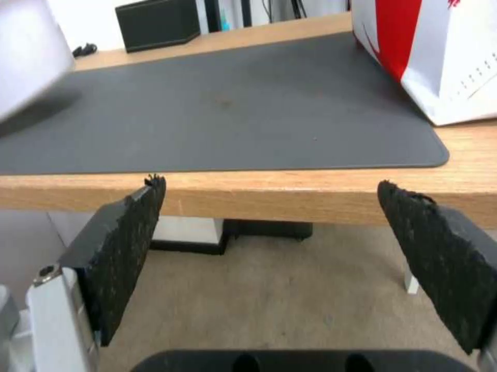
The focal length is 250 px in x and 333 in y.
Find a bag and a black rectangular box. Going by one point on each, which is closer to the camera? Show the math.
Bag: at (435, 45), depth ≈ 20.2 cm
Black rectangular box: at (150, 24), depth ≈ 71.8 cm
Comparison: 20.2 < 71.8
Answer: bag
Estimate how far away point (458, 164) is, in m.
0.190
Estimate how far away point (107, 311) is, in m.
0.080
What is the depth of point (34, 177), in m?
0.287
